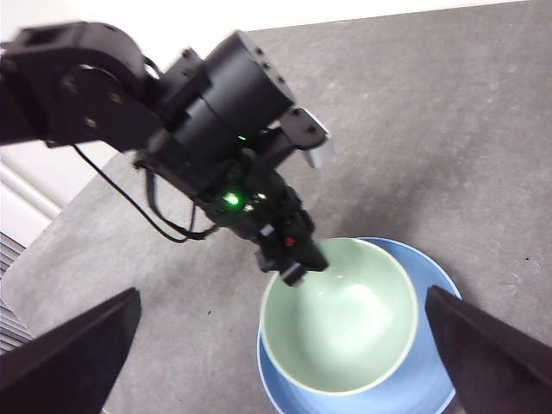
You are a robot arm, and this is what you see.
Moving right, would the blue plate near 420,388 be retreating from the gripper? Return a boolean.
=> True
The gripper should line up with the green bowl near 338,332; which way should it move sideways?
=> Right.
